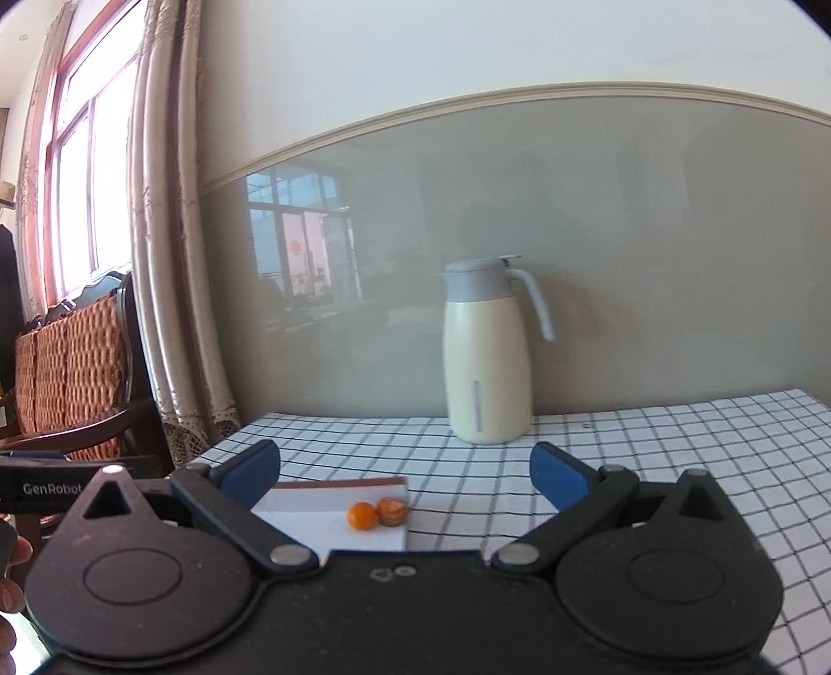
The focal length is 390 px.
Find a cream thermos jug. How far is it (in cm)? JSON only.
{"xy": [486, 345], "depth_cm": 53.3}
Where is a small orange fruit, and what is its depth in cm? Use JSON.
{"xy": [362, 516], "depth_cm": 39.1}
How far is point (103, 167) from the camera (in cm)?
107.5
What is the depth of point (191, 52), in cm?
62.7
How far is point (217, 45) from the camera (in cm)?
70.0
